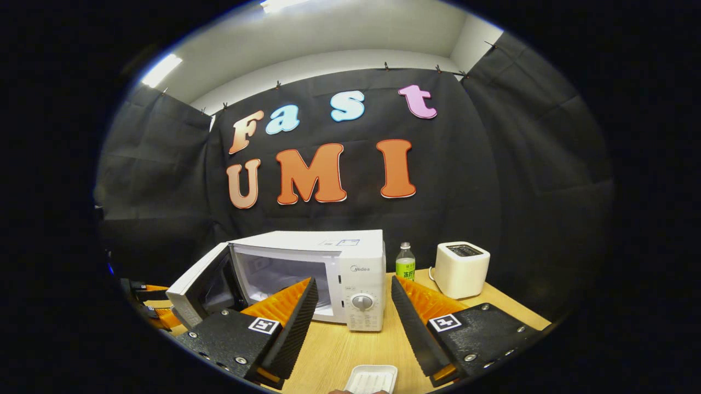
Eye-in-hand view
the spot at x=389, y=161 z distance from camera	75 cm
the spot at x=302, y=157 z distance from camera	81 cm
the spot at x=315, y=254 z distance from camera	34 cm
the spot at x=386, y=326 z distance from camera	33 cm
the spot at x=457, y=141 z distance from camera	69 cm
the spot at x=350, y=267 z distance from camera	29 cm
